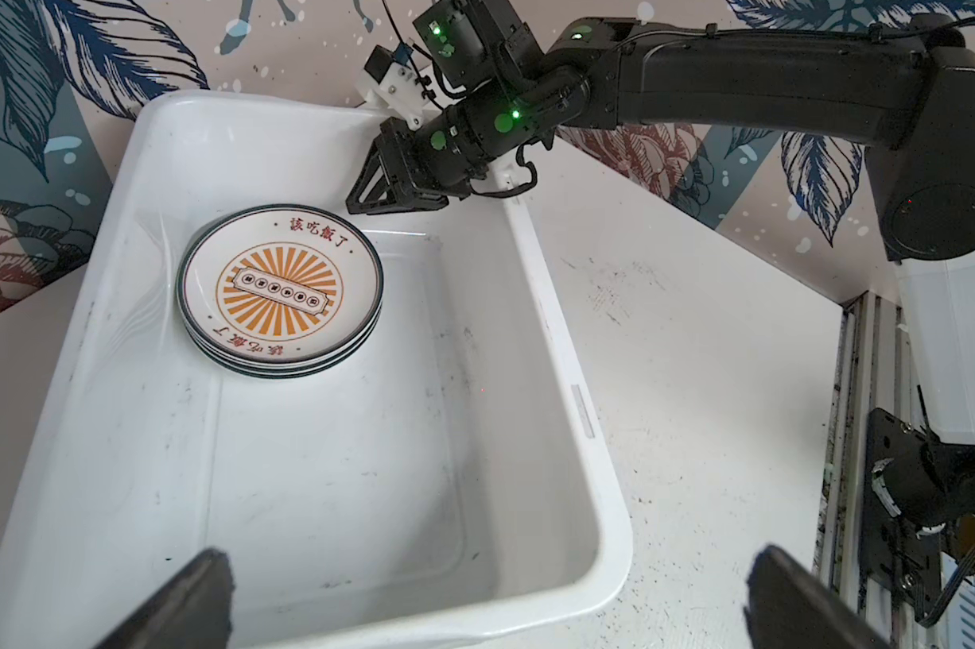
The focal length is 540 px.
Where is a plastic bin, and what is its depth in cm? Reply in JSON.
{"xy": [404, 488], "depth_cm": 44.6}
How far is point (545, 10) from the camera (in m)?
0.81
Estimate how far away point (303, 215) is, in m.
0.56
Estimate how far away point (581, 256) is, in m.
0.68
